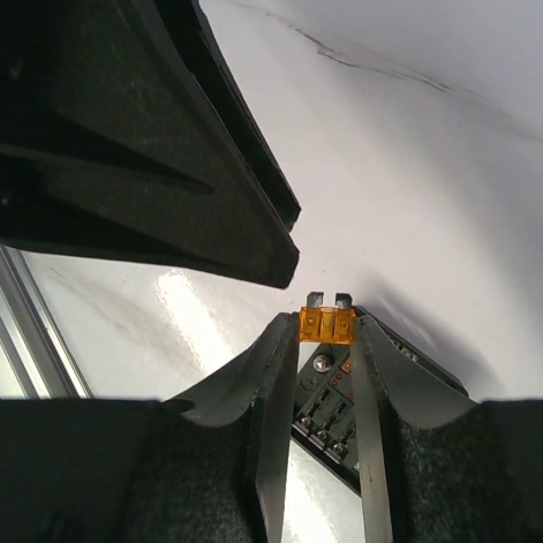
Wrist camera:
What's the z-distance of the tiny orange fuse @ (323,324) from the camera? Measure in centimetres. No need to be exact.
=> 15 cm
